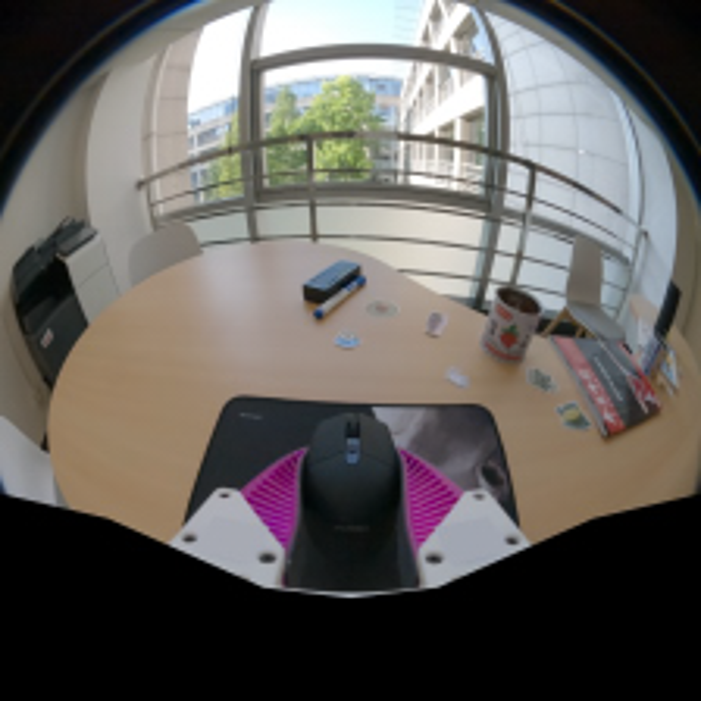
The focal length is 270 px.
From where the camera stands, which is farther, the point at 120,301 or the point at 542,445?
the point at 120,301

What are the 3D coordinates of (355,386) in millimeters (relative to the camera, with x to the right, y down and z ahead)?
(5, 43, 317)

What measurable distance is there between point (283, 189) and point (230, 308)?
54.32 inches

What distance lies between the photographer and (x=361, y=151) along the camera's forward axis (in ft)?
4.065

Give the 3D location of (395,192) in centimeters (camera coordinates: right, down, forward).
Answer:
(26.2, -91.7, 139.7)

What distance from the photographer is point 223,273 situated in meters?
0.583

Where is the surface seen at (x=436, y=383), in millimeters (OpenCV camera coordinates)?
(103, 41, 318)

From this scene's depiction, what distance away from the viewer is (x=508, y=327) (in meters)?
0.311

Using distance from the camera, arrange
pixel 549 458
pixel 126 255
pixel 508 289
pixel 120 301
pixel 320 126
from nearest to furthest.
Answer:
pixel 549 458, pixel 508 289, pixel 120 301, pixel 320 126, pixel 126 255

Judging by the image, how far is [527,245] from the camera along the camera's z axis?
1398 mm

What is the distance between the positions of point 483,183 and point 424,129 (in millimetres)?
473

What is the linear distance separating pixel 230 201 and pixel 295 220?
0.508 m

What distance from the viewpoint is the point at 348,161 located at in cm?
128.5

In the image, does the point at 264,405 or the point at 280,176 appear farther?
the point at 280,176

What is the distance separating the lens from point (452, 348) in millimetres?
367

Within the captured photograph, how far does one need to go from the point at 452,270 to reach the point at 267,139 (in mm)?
1436

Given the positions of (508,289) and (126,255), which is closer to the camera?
(508,289)

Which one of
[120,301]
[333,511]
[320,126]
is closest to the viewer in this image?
[333,511]

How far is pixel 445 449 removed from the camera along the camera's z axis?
0.811 ft

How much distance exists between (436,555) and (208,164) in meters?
2.062

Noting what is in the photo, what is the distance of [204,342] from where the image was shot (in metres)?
0.382

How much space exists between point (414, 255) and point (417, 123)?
33.33 inches

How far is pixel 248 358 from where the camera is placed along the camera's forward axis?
35.6 centimetres
